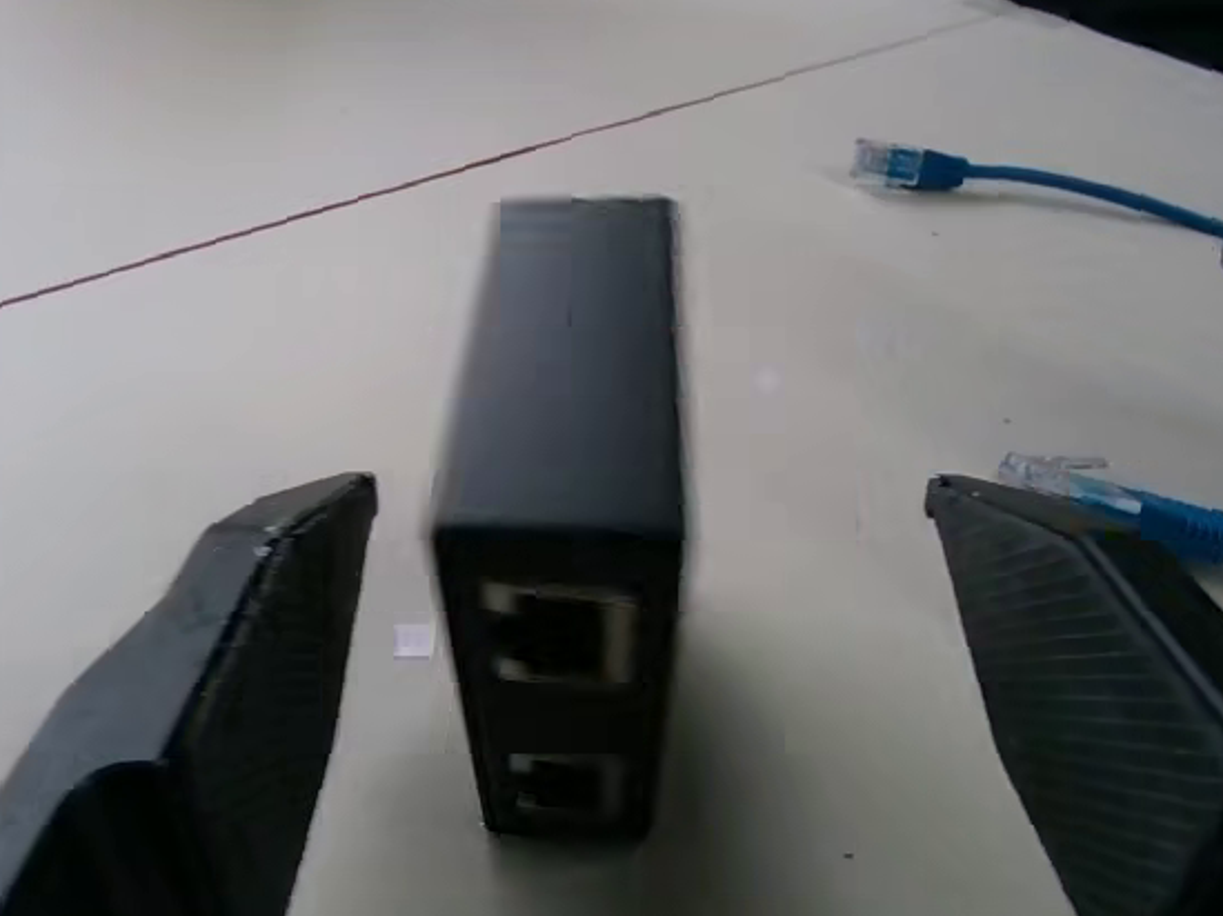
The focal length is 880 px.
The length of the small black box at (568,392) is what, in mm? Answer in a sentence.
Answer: End to end, the small black box at (568,392) spans about 79 mm.
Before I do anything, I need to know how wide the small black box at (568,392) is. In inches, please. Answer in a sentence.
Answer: For the small black box at (568,392), the width is 0.8 in.
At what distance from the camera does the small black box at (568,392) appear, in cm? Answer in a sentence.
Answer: The depth of the small black box at (568,392) is 8.5 cm.
